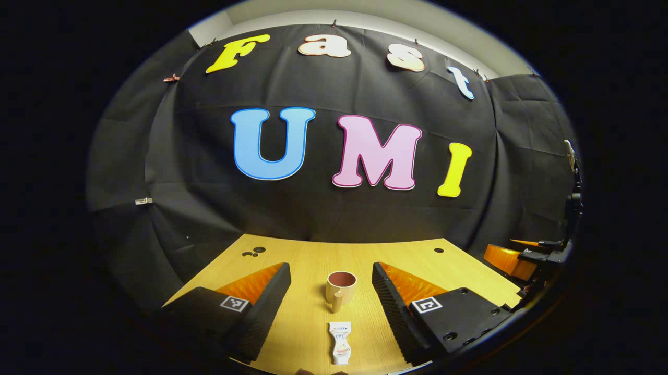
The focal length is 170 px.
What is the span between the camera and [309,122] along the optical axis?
0.56 m

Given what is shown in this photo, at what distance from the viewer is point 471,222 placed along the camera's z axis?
76.6 centimetres

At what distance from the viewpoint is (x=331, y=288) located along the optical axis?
1.153ft

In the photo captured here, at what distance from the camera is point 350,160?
24.54 inches

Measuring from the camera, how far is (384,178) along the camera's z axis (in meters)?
0.66

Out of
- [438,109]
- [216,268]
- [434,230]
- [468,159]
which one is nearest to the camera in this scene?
[216,268]

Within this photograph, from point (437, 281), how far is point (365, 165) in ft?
1.91

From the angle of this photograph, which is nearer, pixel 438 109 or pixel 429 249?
pixel 438 109

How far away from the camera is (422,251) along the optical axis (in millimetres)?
668

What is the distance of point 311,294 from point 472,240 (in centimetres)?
102.8

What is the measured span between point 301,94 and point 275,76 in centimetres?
15.2

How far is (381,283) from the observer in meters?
0.11

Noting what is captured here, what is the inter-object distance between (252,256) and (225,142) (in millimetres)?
530

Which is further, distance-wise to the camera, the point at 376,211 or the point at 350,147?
the point at 376,211

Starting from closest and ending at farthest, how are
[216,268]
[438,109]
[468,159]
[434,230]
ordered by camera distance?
1. [216,268]
2. [438,109]
3. [468,159]
4. [434,230]

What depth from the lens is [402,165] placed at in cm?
64.2

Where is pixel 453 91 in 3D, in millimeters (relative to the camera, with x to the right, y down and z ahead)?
(592, -562, 520)

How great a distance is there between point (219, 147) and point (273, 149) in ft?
0.80

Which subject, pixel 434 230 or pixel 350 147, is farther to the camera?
pixel 434 230

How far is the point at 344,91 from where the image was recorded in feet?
1.75

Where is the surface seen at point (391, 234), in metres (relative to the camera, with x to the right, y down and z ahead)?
(0.278, 0.238, 0.748)

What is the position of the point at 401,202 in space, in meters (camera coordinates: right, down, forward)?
(0.297, 0.058, 0.696)

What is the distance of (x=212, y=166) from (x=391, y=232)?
0.88m
